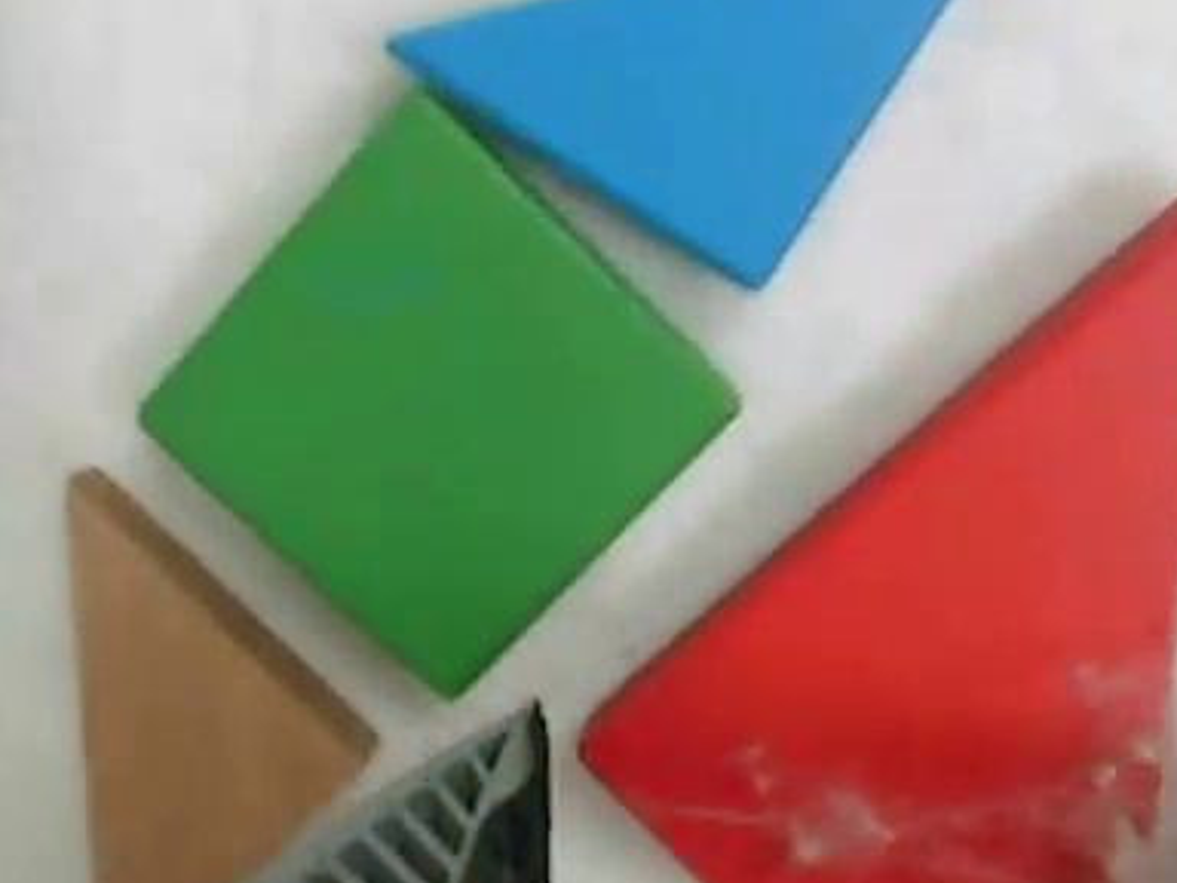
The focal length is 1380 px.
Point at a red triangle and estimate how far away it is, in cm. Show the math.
Location: (994, 547)
Endpoints: (667, 653), (1161, 721)
Apparent size = sqrt((1161 - 667)^2 + (721 - 653)^2) = 499 px
Physical size ≈ 4.3 cm
Depth = focal length * physical size / apparent size = 1380 * 4.3 / 499 = 11.9 cm
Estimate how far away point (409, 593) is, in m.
0.113
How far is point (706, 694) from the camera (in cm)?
12.1
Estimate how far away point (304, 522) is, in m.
0.113
